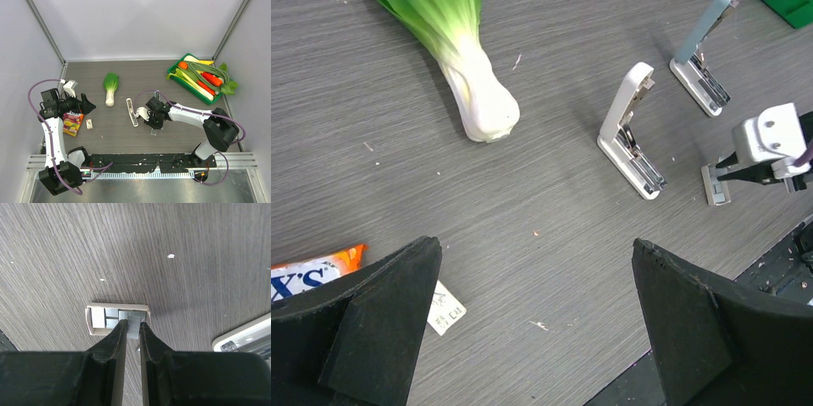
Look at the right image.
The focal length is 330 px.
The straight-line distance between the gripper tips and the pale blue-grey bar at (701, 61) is 425 millimeters.
